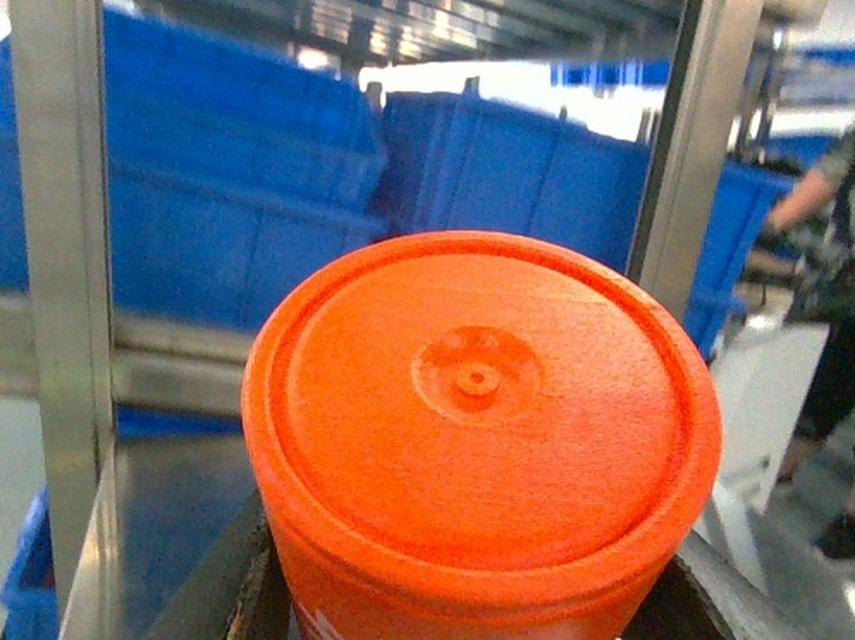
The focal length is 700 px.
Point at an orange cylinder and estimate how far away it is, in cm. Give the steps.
Pixel: (484, 420)
Endpoints: (277, 545), (718, 422)
Apparent size = sqrt((718 - 277)^2 + (545 - 422)^2) = 458 px
Real size ≈ 4.5 cm
Depth = focal length * real size / apparent size = 700 * 4.5 / 458 = 6.9 cm
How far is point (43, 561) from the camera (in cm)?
91.2
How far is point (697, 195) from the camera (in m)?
0.758
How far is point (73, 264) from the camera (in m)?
0.617
